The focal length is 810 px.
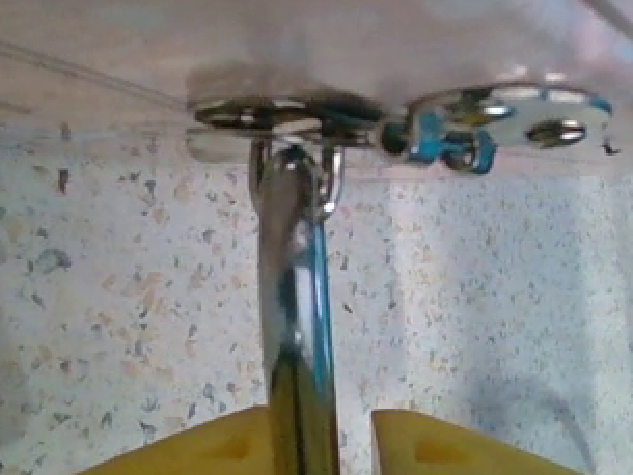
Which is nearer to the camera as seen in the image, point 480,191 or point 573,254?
point 480,191

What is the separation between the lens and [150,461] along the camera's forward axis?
0.08 metres

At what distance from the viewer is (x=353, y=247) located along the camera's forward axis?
18.9cm

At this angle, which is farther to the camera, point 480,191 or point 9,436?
point 480,191

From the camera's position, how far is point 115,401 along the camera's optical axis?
0.425 ft

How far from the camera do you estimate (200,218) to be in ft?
0.48

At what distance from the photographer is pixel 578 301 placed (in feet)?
1.09

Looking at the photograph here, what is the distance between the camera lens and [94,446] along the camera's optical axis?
0.13 metres

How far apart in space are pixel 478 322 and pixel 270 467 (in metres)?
0.18

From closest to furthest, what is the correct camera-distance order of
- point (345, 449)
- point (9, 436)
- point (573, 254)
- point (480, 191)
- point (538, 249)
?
point (9, 436), point (345, 449), point (480, 191), point (538, 249), point (573, 254)

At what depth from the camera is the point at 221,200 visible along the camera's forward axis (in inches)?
5.90

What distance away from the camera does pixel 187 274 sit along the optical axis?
0.469ft

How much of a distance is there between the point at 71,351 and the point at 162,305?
1.9 centimetres

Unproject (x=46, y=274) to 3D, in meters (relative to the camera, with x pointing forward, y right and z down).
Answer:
(0.118, -0.039, 0.005)

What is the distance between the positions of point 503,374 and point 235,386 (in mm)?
133

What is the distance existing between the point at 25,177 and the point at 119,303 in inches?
1.03

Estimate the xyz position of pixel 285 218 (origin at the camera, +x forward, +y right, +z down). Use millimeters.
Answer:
(66, -3, -2)
